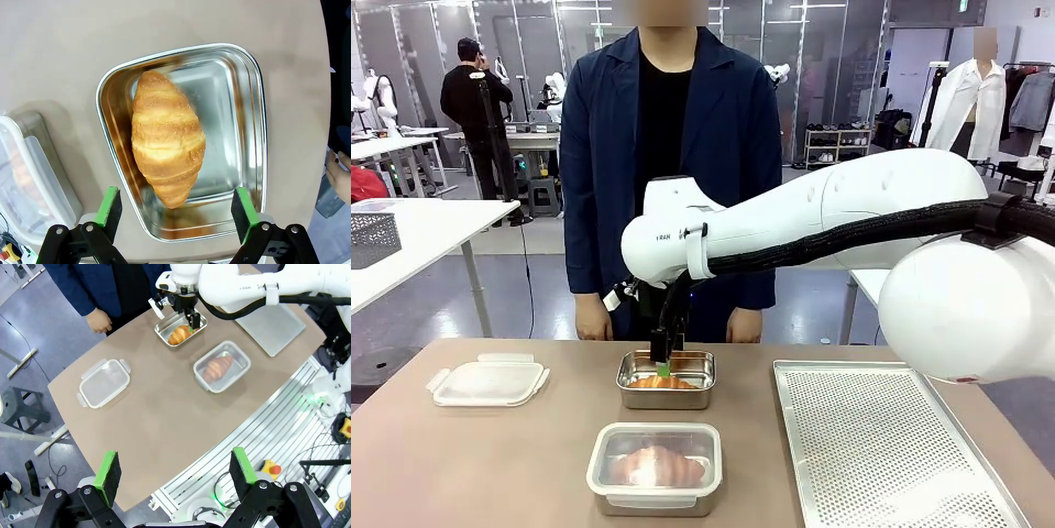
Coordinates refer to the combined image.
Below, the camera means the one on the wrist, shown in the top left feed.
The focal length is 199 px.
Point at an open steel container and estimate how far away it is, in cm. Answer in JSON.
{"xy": [242, 110], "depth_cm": 18.7}
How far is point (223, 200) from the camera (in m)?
0.229
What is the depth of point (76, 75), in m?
0.192
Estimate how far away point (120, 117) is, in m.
0.176
